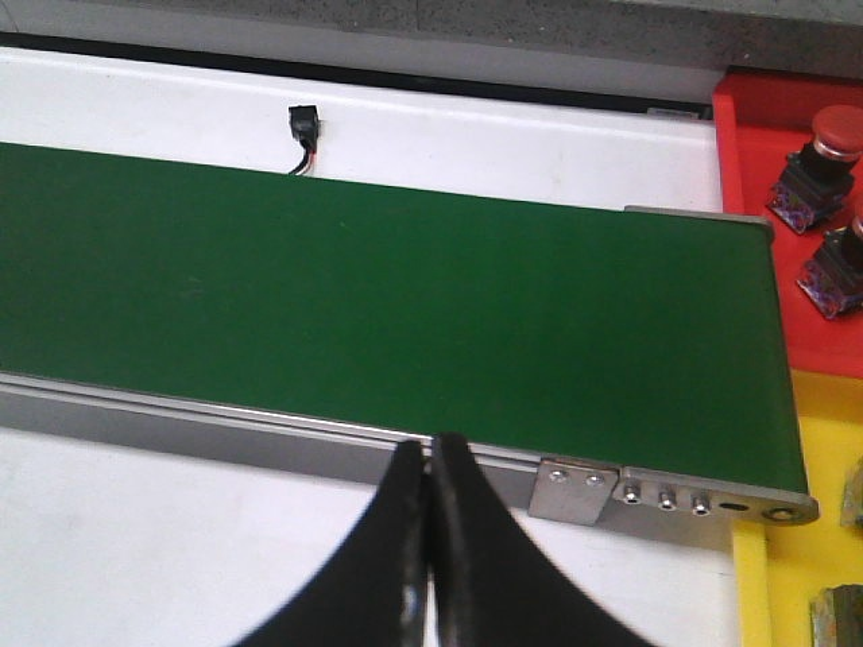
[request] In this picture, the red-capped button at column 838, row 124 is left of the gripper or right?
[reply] Right, that's it.
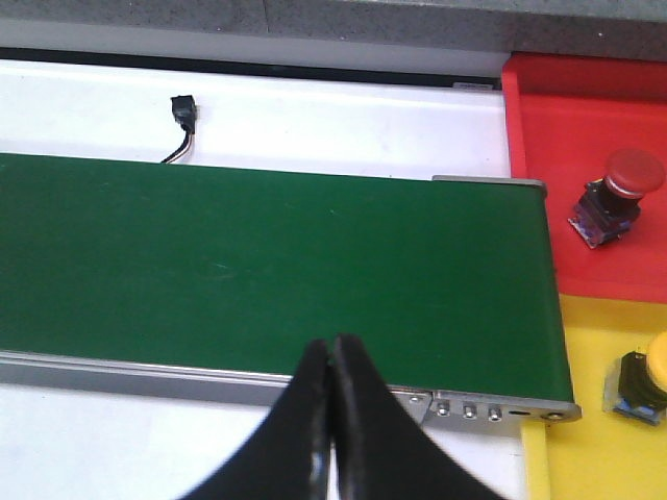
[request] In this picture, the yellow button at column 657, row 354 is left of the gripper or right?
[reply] Right, that's it.
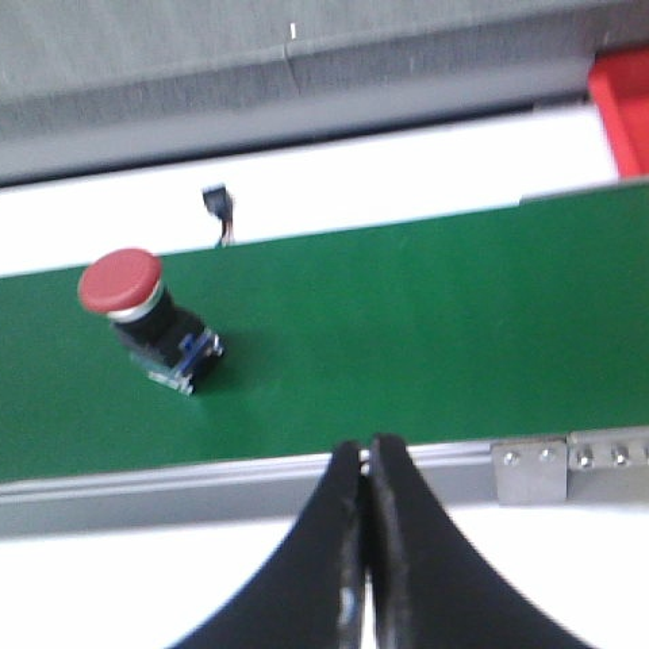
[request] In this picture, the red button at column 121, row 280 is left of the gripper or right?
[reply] Left, that's it.
